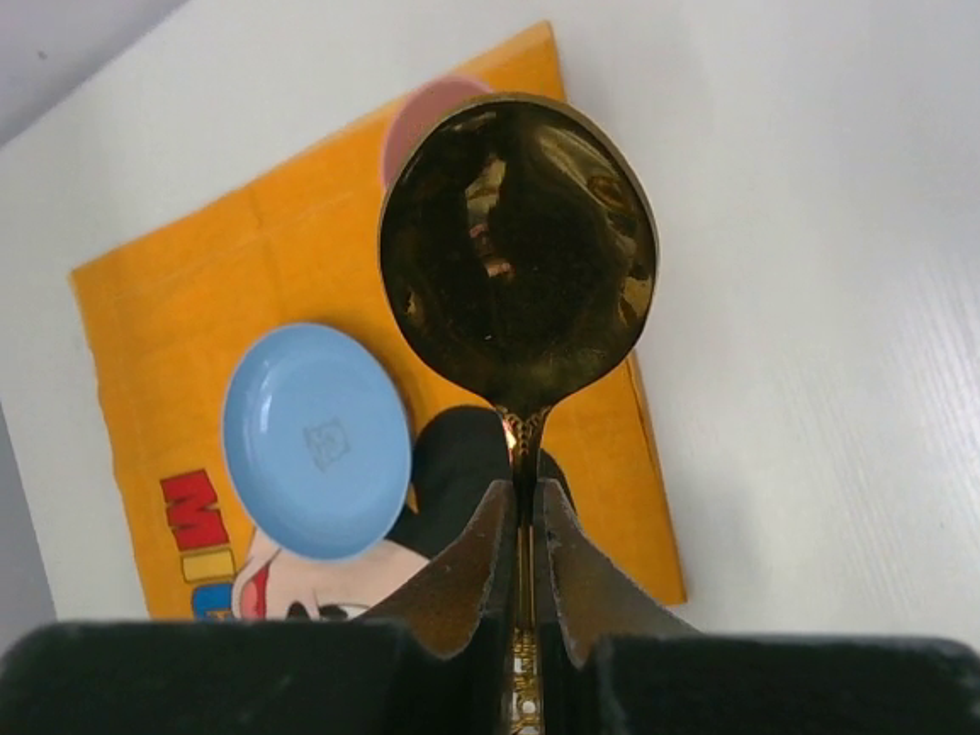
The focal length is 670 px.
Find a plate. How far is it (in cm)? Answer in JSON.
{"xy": [315, 420], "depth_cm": 57.1}
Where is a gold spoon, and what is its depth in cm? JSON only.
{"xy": [518, 240], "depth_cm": 11.2}
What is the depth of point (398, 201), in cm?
10.5
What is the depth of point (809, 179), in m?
0.407
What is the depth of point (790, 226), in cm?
41.3
